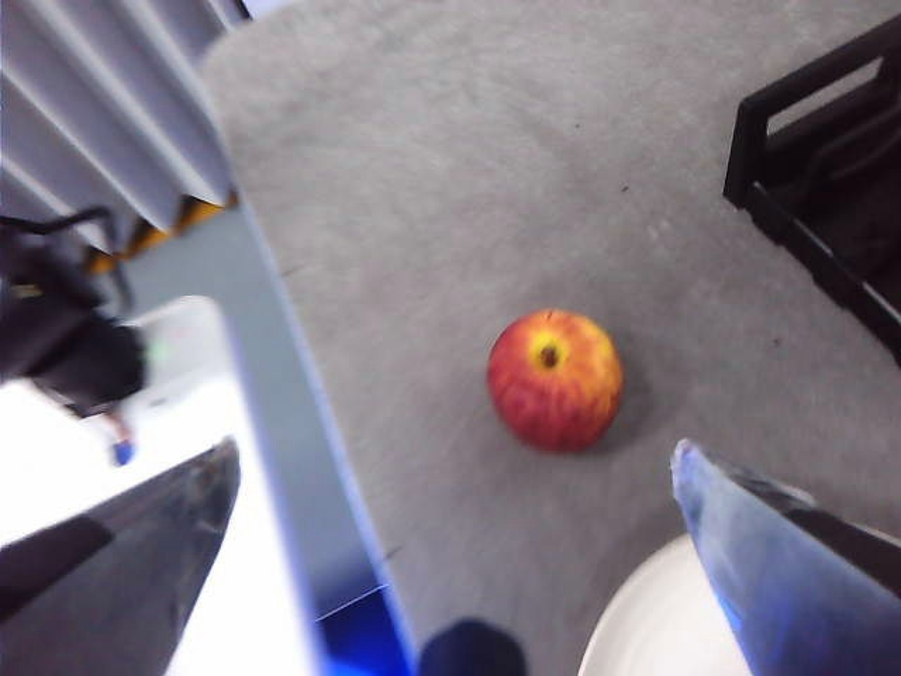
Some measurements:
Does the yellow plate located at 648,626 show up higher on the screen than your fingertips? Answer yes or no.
no
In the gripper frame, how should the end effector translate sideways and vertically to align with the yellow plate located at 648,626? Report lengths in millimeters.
89 mm right; 166 mm down
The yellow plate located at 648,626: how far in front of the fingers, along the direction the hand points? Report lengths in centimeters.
11.7 cm
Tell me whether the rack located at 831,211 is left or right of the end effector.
right
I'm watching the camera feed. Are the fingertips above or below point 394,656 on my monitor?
above
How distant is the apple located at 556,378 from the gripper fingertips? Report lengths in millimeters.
184 mm
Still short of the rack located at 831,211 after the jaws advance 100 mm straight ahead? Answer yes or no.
yes
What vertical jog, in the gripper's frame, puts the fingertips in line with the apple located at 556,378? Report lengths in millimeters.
60 mm down
